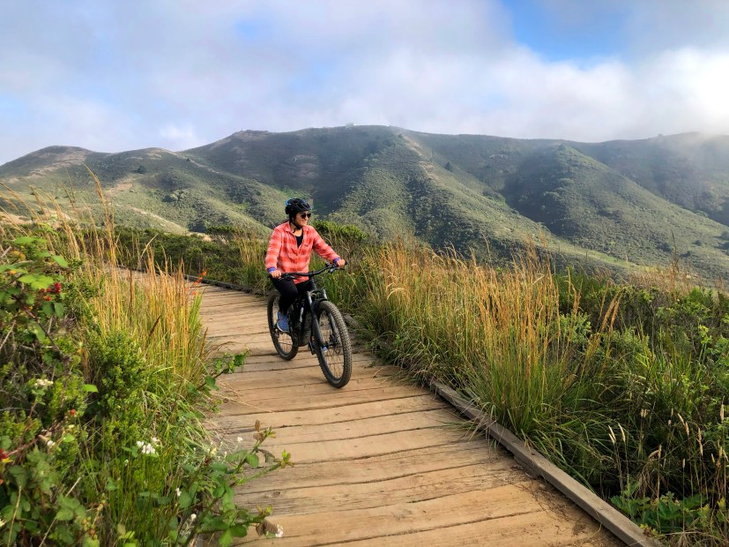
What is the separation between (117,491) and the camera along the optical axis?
1636 millimetres

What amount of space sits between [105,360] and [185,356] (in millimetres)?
874

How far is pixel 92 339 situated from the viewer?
2.46m

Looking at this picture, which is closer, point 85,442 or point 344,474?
point 85,442

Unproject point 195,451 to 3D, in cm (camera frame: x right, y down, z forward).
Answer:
(-95, 100, 248)

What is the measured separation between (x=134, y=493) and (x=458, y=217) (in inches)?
2237

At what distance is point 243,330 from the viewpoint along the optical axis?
5.67 metres

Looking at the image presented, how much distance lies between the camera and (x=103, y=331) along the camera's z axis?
2564 millimetres

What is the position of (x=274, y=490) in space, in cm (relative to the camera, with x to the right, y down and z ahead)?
(-48, 115, 234)

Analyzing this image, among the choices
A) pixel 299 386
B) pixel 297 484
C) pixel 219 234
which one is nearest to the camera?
pixel 297 484

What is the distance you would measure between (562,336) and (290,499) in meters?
2.60

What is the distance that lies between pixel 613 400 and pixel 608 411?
4.1 inches

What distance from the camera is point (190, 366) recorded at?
3.22m

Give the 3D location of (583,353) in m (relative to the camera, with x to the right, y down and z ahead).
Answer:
(1.62, 0.59, 3.25)

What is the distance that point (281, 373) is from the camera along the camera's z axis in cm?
417

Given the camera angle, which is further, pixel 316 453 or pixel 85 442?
pixel 316 453

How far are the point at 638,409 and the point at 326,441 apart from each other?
77.4 inches

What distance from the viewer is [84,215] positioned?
3611 millimetres

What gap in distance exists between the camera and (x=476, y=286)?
11.7ft

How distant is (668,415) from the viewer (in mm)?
2588

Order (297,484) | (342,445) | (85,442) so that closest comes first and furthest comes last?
1. (85,442)
2. (297,484)
3. (342,445)

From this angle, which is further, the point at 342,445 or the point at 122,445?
the point at 342,445

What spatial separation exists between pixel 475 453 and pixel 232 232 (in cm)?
1376
